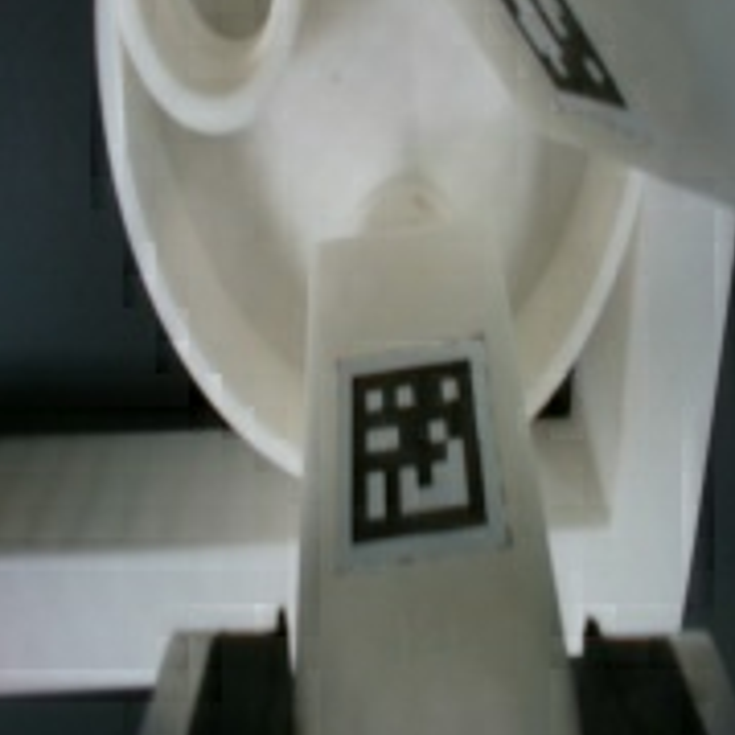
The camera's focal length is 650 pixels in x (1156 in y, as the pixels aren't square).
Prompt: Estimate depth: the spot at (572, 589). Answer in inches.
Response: Roughly 5.7 in

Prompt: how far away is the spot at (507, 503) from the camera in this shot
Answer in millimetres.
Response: Roughly 75 mm

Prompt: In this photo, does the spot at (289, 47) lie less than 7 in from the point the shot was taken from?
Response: Yep

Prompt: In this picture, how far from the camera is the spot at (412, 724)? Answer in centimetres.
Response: Roughly 6.5 cm

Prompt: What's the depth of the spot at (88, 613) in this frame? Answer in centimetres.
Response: Roughly 14.3 cm

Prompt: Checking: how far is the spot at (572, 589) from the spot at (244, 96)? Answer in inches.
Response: Roughly 3.7 in

